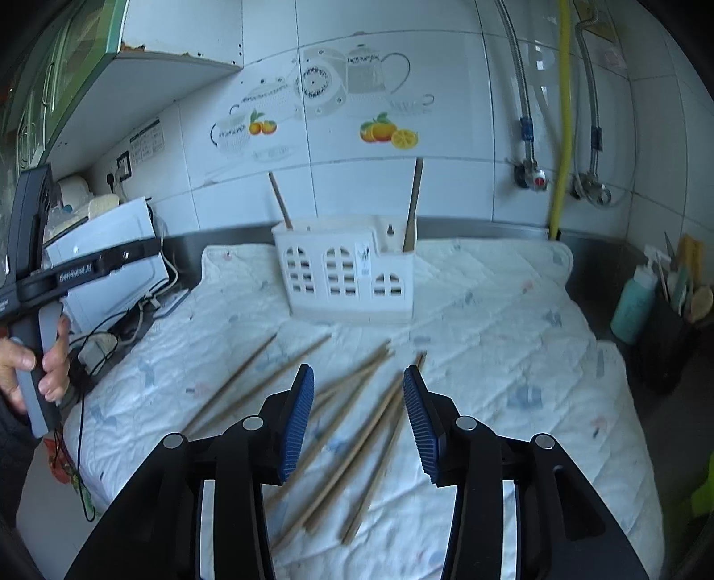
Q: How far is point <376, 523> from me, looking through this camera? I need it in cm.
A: Around 16.3 cm
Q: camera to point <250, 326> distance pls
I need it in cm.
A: Around 41.2 cm
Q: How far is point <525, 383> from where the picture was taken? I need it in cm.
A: Around 25.9 cm
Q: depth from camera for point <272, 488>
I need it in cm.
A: Around 19.4 cm
